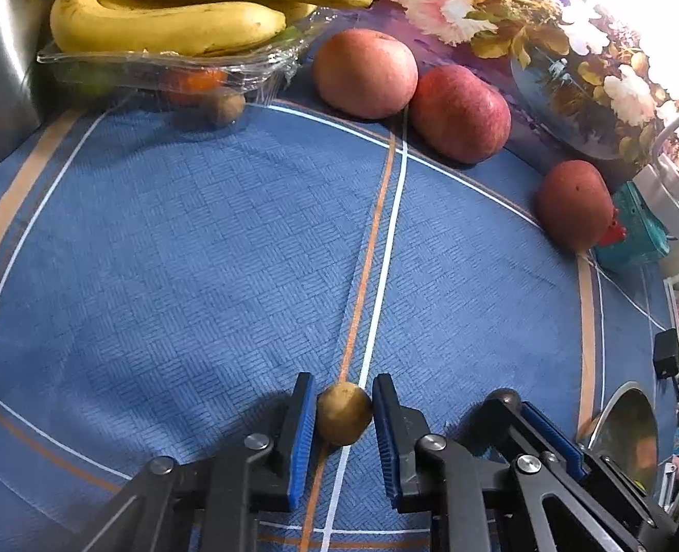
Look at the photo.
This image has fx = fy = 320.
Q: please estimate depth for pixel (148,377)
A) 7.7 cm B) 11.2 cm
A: B
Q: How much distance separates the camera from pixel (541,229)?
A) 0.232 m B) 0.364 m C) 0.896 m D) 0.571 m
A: A
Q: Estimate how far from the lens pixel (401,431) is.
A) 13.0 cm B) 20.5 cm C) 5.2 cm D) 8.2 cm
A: D
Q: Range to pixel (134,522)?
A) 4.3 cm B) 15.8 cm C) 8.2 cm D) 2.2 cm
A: A
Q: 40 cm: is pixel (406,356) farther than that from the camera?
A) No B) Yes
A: A
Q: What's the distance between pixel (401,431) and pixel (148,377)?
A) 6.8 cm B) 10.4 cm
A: B
